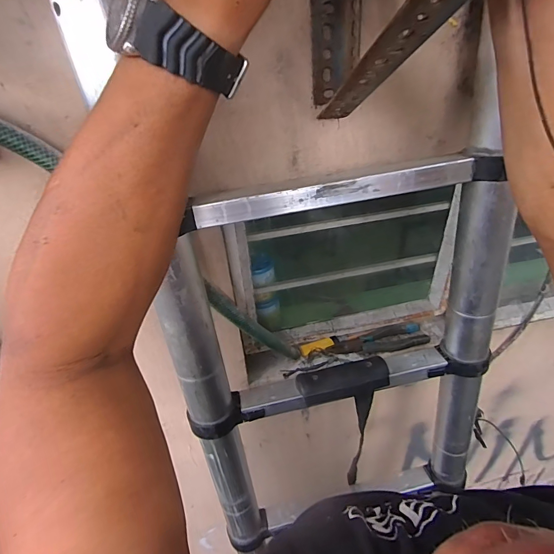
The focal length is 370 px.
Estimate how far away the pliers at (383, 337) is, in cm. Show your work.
Edge pixels: (326, 351), (423, 332)
True size across the line of sight ≈ 20.0 cm
Apparent size = √((423 - 326)² + (351 - 332)²) = 99 px
Depth = focal length × true size / apparent size = 370 × 20.0 / 99 = 74.7 cm
